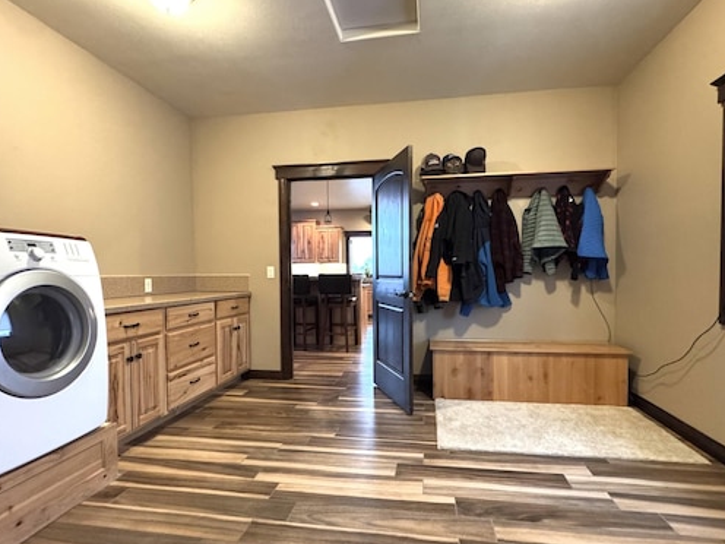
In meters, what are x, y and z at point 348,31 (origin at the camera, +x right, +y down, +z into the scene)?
(-0.08, -1.50, 2.36)

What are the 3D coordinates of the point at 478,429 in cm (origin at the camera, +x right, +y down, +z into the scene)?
(74, 100, 226)

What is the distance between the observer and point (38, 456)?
1388 millimetres

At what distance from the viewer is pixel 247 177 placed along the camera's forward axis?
348 cm

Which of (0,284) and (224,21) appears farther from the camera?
(224,21)

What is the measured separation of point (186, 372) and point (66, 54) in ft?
7.09

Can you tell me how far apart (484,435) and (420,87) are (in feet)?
8.53

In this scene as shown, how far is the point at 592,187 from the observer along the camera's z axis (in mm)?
2960

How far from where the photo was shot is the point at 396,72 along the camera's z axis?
275 centimetres

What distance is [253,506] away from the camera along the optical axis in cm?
152

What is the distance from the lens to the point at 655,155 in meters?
2.48

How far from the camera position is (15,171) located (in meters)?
2.08

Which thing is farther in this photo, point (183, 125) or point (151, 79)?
point (183, 125)

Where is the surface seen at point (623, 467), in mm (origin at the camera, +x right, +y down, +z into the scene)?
(1325, 994, 1806)

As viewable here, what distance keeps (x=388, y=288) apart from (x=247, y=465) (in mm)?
1602

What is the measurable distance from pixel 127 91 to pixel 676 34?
3724mm

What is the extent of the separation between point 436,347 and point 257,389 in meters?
1.57

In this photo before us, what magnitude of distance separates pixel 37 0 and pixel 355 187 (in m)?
4.27

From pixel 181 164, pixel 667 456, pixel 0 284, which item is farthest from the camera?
pixel 181 164

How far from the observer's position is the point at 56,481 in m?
1.46

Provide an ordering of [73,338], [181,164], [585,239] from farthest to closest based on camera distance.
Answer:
[181,164], [585,239], [73,338]

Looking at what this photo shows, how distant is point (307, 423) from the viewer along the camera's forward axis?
7.87ft

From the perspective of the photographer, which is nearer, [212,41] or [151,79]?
[212,41]
